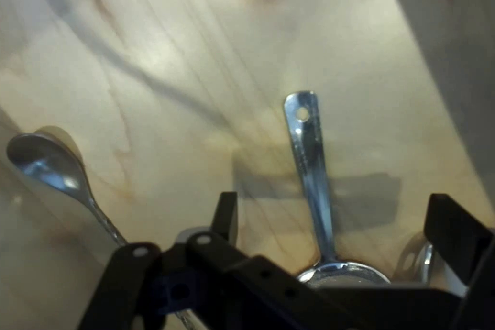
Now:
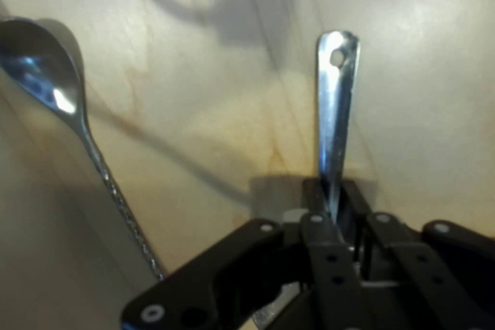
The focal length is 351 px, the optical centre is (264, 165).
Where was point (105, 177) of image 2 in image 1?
[114, 236]
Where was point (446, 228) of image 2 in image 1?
on the gripper
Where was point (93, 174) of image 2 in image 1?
[102, 232]
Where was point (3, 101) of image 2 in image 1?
[26, 192]
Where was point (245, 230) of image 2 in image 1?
on the gripper
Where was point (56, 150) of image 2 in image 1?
[73, 222]
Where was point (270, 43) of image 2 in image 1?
[223, 114]
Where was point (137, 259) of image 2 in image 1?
hidden
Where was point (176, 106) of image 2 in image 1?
[159, 173]
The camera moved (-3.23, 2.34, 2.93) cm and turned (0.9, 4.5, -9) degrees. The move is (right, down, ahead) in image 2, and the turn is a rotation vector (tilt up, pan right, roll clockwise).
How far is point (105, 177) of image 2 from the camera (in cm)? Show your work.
Same point in image 1: (114, 236)
Lens distortion: small
Without the rotation = (114, 236) rotated by (-0.9, -4.5, 9) degrees = (70, 217)
Shift in y = 217 - 177 = 40 px
Pixels from centre = 217 - 165 = 52 px
Depth = (focal length * move down - pixels from centre * move ahead) / shift = (351 * 2.34 - 52 * 2.93) / 40 = (821.34 - 152.36) / 40 = 668.98 / 40 = 16.7 cm
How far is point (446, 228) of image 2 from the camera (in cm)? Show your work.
Same point in image 1: it moves with the camera, so can't triangulate
Depth by eye ~ 11.8 cm
